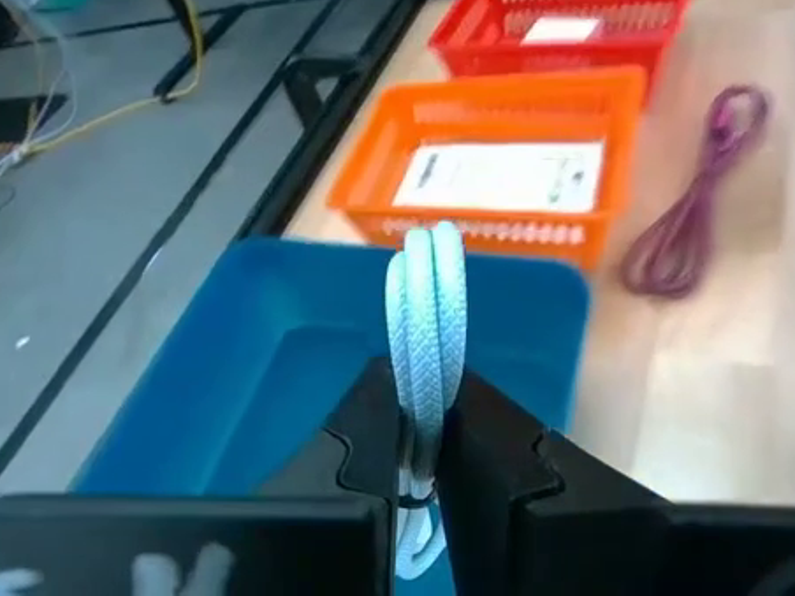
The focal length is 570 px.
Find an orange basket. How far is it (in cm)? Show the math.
Pixel: (528, 106)
Edge pixels: (357, 139), (628, 170)
Apparent size = √((628 - 357)² + (170 - 139)²) = 273 px
Real size ≈ 15.5 cm
Distance = focal length × real size / apparent size = 570 × 15.5 / 273 = 32.4 cm
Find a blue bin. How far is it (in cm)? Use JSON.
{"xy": [278, 333], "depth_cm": 33.8}
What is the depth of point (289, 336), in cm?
33.8
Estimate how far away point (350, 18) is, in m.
2.484
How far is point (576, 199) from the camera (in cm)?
31.3
